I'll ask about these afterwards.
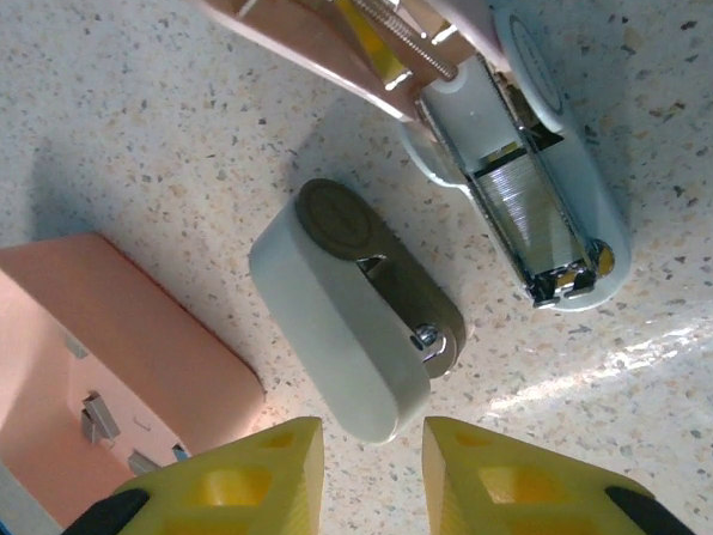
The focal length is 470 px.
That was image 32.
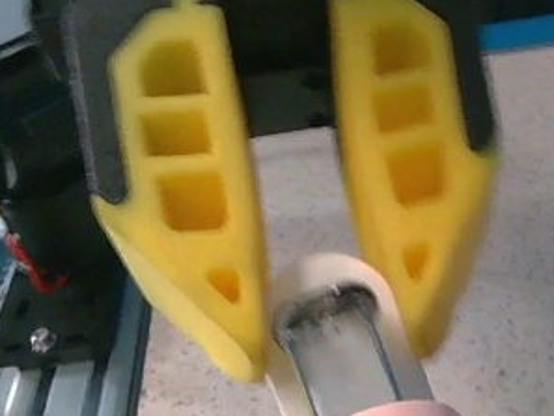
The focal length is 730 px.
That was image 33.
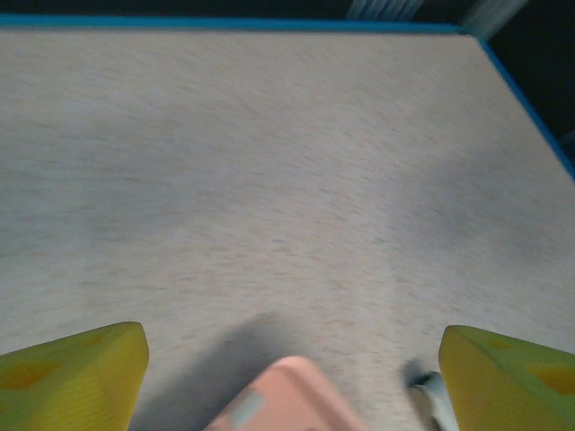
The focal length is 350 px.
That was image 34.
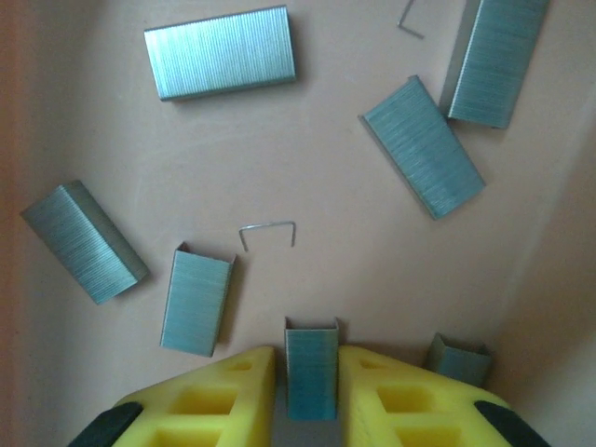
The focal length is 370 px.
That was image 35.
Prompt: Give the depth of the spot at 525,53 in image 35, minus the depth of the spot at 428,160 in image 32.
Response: -2.9 centimeters

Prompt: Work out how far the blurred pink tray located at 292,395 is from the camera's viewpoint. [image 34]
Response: 26.4 centimeters

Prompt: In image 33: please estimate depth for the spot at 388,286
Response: 12.7 centimeters

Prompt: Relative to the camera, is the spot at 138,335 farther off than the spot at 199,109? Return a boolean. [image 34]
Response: False

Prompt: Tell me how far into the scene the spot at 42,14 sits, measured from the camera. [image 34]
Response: 33.7 centimeters

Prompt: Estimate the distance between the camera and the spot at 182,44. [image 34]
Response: 37.1 centimeters

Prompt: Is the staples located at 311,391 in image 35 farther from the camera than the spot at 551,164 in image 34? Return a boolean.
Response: False

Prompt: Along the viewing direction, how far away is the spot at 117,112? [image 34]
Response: 31.1 centimeters

